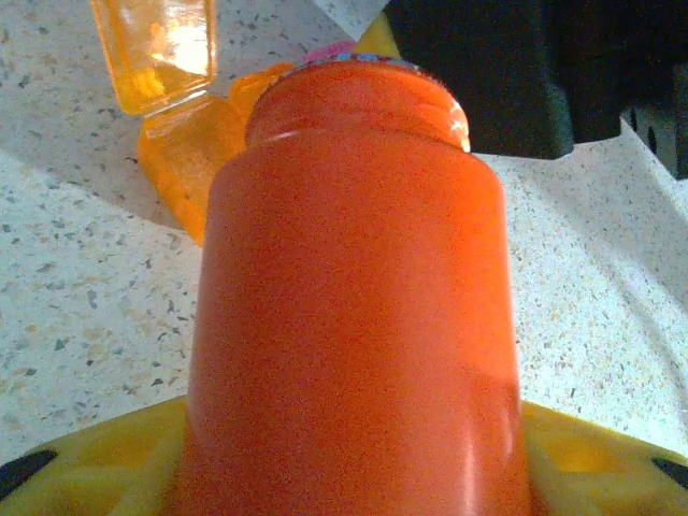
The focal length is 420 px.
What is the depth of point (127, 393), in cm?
11.5
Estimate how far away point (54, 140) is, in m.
0.117
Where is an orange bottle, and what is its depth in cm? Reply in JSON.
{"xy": [355, 302], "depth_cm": 5.0}
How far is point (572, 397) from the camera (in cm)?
20.5
